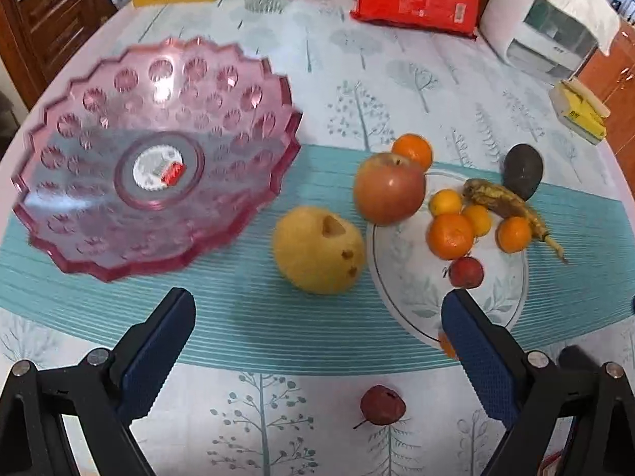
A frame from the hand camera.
Prompt: How wide does the yellow pear measure?
Response: 7.1 cm

Prompt: Depth-wise, which is further back, the white appliance or the teal runner?
Response: the white appliance

Prompt: For the log: distance between the dark avocado seen at (523,172) and the yellow pear seen at (317,249)?
Response: 28.2 cm

Prompt: Teleop here, how wide is the red apple so I can set the jaws?
Response: 6.4 cm

Prompt: how far away is the spotted banana seen at (505,202) from the white plate seen at (418,282)
Response: 14.1 cm

